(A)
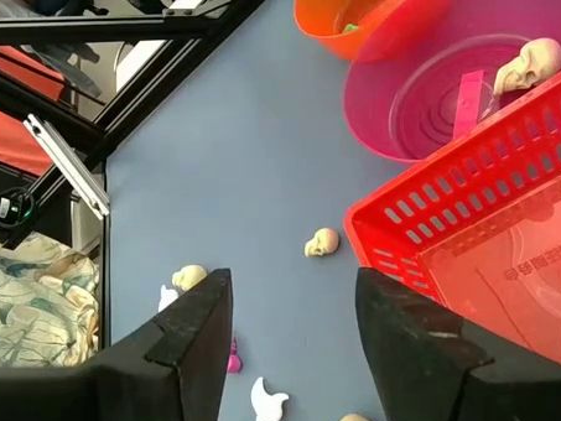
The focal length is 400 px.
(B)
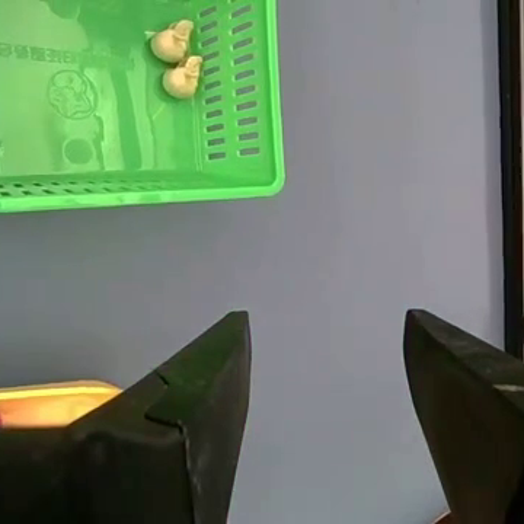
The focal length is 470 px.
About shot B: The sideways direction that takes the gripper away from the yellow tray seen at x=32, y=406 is right.
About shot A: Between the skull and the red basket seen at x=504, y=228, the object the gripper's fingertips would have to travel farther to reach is the skull.
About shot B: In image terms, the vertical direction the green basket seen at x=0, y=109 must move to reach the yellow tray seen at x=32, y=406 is down.
